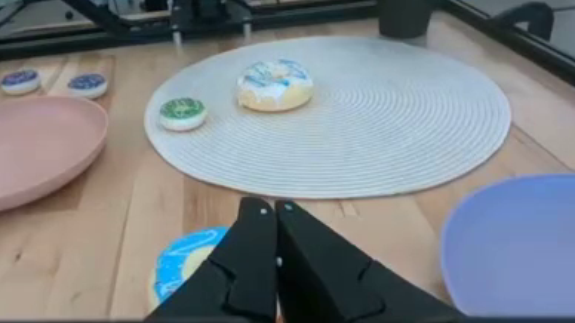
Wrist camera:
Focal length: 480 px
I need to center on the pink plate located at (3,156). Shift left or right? left
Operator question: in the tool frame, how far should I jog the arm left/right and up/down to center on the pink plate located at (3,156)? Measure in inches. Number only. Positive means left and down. (9.0, 5.1)
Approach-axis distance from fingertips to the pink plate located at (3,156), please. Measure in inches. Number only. 13.4
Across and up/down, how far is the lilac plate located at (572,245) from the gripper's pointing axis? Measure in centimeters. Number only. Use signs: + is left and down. (-20.8, 11.3)
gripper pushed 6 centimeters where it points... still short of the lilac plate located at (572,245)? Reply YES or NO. YES
